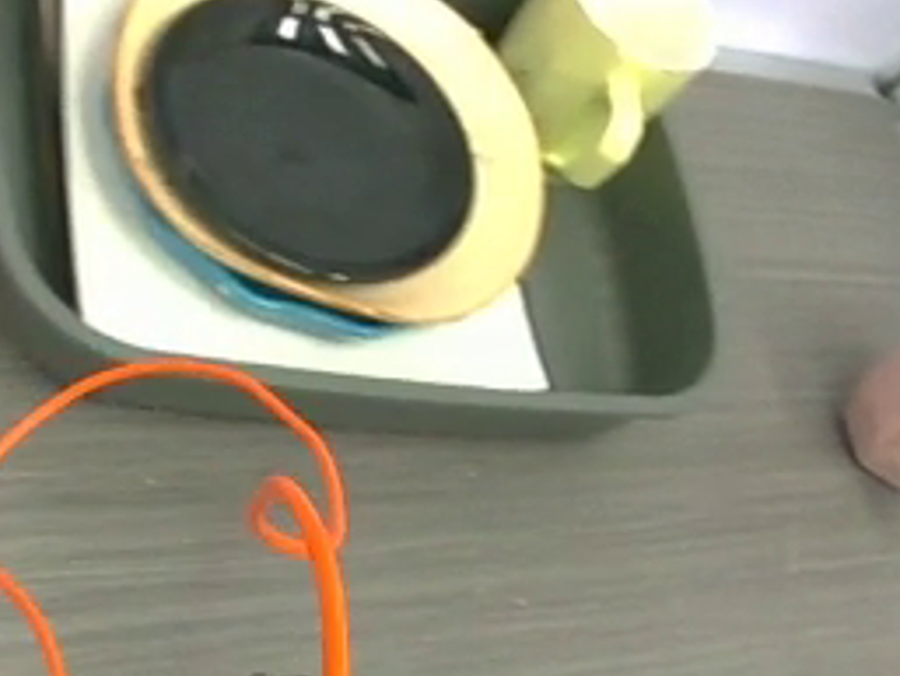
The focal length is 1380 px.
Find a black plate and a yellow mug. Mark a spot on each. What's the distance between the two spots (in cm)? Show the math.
Black plate: pixel (306, 138), depth ≈ 58.9 cm
Yellow mug: pixel (611, 33), depth ≈ 61.3 cm
Offset in the image plane ≈ 14.6 cm
Depth offset = 61.3 - 58.9 = 2.4 cm
Straight-line distance = √(offset in the image plane² + depth offset²) = √(14.6² + 2.4²) = 14.8 cm
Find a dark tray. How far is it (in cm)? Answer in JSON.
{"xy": [618, 278], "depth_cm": 70.5}
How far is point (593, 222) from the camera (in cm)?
72.1
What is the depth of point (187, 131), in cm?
55.7
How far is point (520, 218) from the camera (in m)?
0.608
